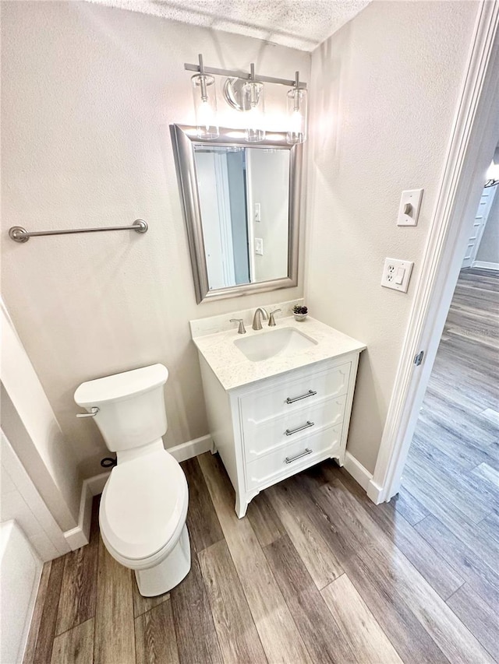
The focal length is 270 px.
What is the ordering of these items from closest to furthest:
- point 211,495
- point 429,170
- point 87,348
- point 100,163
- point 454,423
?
point 429,170 < point 100,163 < point 87,348 < point 211,495 < point 454,423

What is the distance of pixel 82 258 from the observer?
1.18m

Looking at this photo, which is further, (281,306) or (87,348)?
(281,306)

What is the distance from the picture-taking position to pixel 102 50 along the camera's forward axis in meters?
1.00

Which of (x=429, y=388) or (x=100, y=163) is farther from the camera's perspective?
(x=429, y=388)

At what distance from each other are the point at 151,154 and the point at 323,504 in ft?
6.20

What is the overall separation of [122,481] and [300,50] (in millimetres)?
2125

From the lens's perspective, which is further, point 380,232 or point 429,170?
point 380,232

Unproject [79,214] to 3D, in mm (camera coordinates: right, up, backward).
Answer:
(-694, 482, -1122)

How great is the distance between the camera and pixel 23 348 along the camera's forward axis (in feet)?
3.83

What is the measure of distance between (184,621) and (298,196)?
1.99 m

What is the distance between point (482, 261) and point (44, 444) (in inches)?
283

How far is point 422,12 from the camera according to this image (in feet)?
2.78

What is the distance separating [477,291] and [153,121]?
513cm

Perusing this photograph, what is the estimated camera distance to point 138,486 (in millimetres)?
1176

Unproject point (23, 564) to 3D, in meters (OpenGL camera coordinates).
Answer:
(-0.91, -0.94, -1.10)

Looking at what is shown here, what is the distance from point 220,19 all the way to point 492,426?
2719 millimetres

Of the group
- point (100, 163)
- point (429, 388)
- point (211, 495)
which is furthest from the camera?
point (429, 388)

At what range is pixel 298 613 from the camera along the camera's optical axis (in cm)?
108

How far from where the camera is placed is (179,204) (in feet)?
4.17

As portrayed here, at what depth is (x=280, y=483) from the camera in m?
1.59

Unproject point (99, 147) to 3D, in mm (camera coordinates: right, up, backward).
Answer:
(-591, 728, -1080)

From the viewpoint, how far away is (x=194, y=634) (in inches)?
40.8
